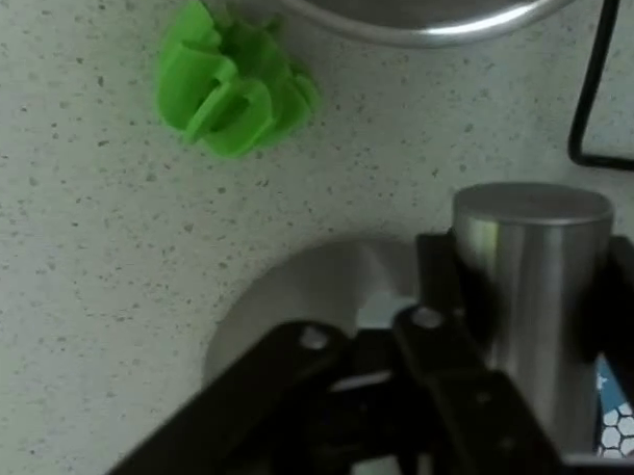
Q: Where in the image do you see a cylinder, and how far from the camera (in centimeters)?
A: (538, 293), 15 cm
